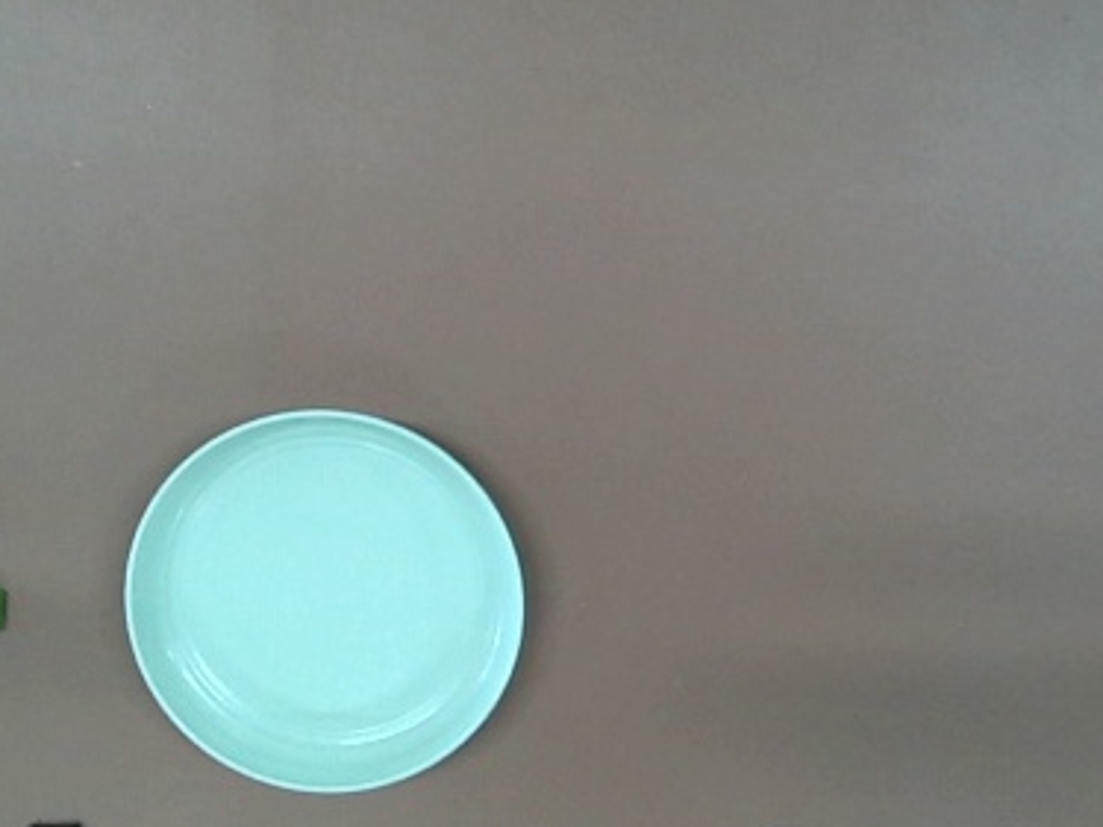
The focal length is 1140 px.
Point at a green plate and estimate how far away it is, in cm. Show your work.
Position in the image: (327, 598)
Endpoints: (125, 601), (525, 601)
Size in the image = 525 - 125 = 400 px
Physical size ≈ 20.0 cm
Distance from the camera = focal length · physical size / size in the image = 1140 · 20.0 / 400 = 57.0 cm
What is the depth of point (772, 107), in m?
0.545
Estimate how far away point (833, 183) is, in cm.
55.1
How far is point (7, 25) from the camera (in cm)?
54.5
